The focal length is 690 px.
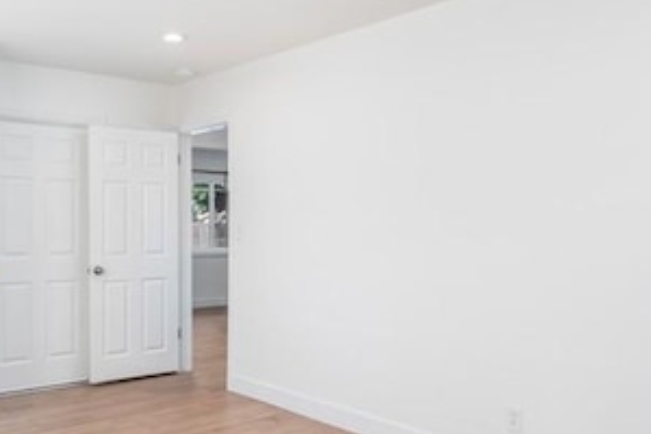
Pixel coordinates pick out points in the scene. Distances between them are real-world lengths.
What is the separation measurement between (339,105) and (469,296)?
1516 mm

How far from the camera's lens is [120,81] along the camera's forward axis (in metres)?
5.61

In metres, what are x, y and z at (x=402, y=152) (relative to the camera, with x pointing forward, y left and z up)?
(3.98, -0.43, 0.36)

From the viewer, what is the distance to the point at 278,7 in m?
3.83

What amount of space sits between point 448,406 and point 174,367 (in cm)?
291

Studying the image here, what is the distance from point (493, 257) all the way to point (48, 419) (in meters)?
3.00

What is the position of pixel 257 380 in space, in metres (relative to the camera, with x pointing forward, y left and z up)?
(5.02, 0.51, -1.21)

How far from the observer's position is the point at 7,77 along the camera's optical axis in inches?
198

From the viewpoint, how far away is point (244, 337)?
5.15 meters

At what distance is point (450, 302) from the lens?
3705 millimetres

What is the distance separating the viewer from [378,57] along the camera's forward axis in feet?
13.6

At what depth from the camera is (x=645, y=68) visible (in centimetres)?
296

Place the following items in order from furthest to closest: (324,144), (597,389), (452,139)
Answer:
(324,144) → (452,139) → (597,389)

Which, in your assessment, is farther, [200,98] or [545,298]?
[200,98]

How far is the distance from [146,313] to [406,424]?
8.54 feet

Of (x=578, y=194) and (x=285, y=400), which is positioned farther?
(x=285, y=400)

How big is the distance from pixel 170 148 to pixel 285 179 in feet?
4.70

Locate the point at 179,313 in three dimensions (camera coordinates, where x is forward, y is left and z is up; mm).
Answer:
(5881, 1271, -838)

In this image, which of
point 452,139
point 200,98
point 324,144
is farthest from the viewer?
point 200,98

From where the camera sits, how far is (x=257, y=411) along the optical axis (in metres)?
4.68

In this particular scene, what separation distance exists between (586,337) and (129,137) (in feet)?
12.6

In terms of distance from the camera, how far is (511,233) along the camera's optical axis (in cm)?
343

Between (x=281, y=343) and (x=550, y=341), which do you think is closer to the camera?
(x=550, y=341)
